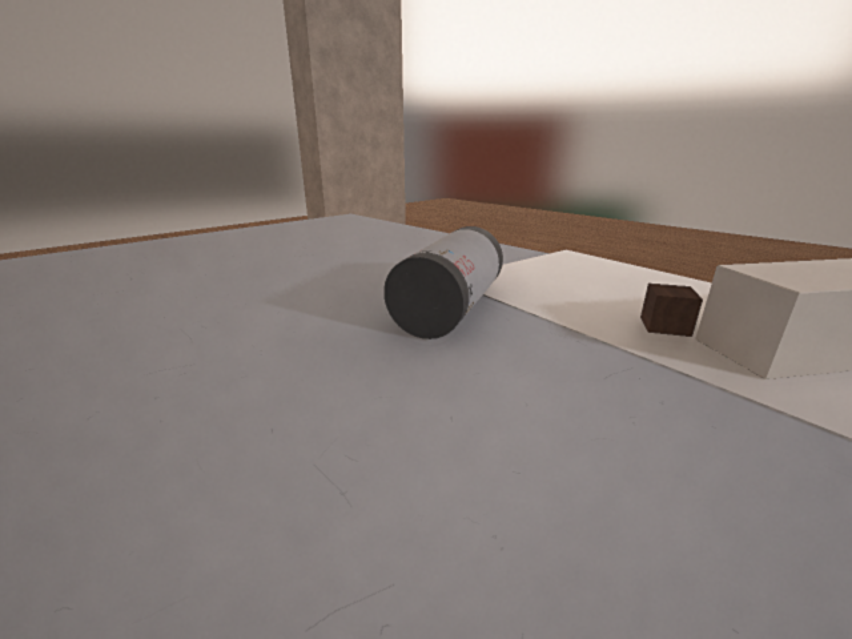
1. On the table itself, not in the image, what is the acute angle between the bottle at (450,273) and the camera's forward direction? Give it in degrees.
22 degrees
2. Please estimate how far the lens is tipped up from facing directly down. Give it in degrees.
66 degrees
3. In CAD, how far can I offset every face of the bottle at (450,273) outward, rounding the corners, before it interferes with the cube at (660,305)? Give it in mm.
133 millimeters
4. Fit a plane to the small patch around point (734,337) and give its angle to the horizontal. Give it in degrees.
90 degrees
